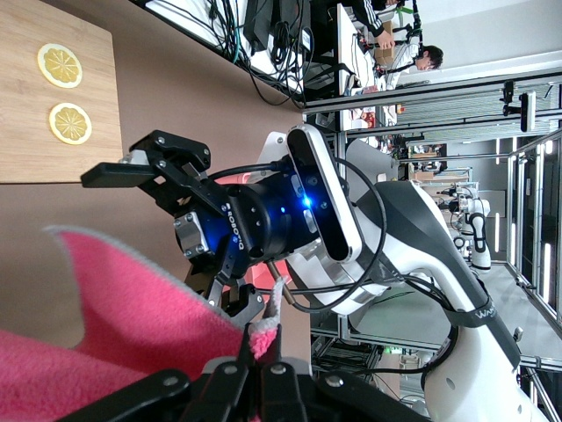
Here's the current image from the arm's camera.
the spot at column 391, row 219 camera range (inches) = 13.7
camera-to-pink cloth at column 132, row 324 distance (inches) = 7.2
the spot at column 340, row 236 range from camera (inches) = 10.6
